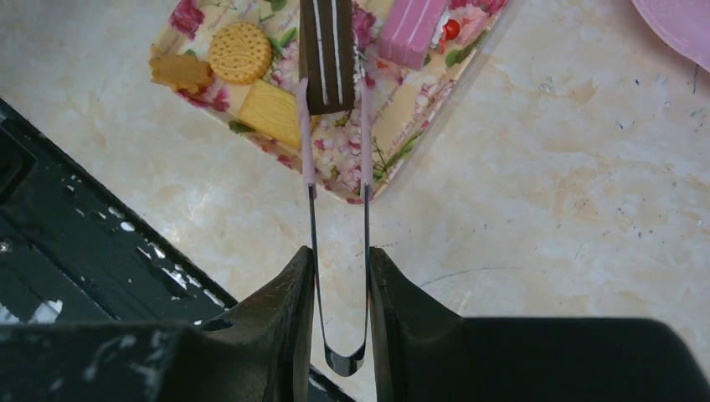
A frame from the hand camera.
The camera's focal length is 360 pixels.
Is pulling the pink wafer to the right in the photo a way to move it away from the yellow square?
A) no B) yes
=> B) yes
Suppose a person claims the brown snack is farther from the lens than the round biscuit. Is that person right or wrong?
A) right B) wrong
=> B) wrong
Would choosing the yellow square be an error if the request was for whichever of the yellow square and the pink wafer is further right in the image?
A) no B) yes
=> B) yes
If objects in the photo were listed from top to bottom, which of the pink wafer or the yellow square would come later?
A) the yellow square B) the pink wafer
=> A) the yellow square
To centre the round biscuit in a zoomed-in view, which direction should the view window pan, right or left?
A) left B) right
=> A) left
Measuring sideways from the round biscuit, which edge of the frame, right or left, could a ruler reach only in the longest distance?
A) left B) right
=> B) right
